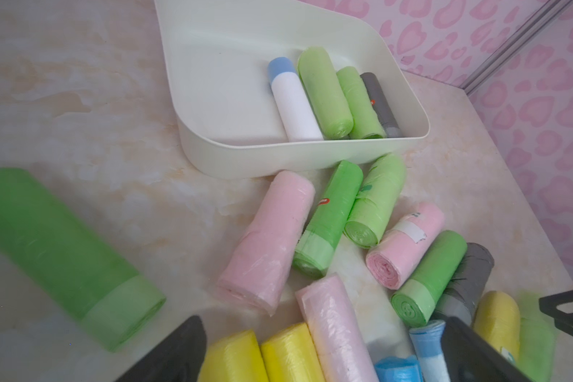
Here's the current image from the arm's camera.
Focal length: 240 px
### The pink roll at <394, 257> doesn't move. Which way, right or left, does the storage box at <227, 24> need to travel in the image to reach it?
right

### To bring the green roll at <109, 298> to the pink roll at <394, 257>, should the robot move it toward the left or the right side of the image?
right

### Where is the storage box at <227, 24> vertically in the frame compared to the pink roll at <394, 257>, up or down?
up

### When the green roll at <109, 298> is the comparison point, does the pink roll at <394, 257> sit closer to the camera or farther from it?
farther

